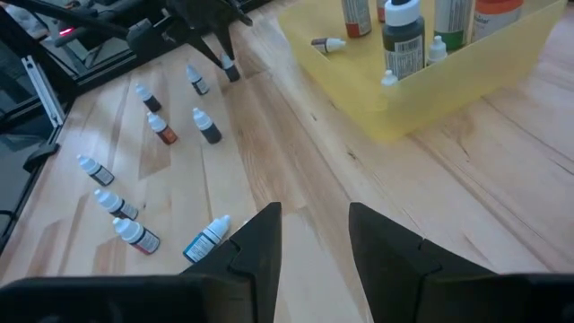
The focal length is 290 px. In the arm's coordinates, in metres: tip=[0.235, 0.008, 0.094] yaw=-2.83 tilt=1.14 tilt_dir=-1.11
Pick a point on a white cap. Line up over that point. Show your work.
White cap: at (405, 14)
Spot straight below the gripper: (355, 306)
Gap right in the image: about 0.080 m
Gap up in the image: about 0.187 m
Image right, in the arm's axes = (cos(yaw), sin(yaw)) = (cos(-2.83), sin(-2.83)) = (-0.952, -0.307)
Image up, in the arm's axes = (-sin(yaw), cos(yaw)) = (0.307, -0.952)
Move = gap right * image right + gap up * image up = 0.080 * (-0.952, -0.307) + 0.187 * (0.307, -0.952) = (-0.019, -0.203) m
Goal = tip + move = (0.235, 0.008) + (-0.019, -0.203) = (0.216, -0.195) m
Distance to move = sqrt((-0.019)^2 + (-0.203)^2) = 0.204 m
Already lined up (within 0.02 m)? 0.204 >= 0.02, so no
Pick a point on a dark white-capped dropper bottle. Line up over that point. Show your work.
Dark white-capped dropper bottle: at (204, 122)
Spot straight below the gripper: (355, 306)
Gap right in the image: about -0.142 m
Gap up in the image: about 0.205 m
Image right, in the arm's axes = (cos(yaw), sin(yaw)) = (cos(-2.83), sin(-2.83)) = (-0.952, -0.307)
Image up, in the arm's axes = (-sin(yaw), cos(yaw)) = (0.307, -0.952)
Move = gap right * image right + gap up * image up = -0.142 * (-0.952, -0.307) + 0.205 * (0.307, -0.952) = (0.198, -0.152) m
Goal = tip + move = (0.235, 0.008) + (0.198, -0.152) = (0.433, -0.144) m
Distance to move = sqrt(0.198^2 + (-0.152)^2) = 0.250 m
Already lined up (within 0.02 m)? 0.250 >= 0.02, so no
